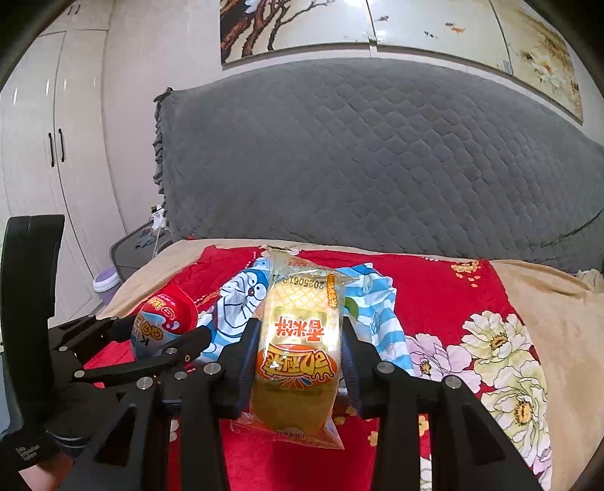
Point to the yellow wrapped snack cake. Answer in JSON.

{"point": [298, 348]}

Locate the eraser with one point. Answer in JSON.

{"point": null}

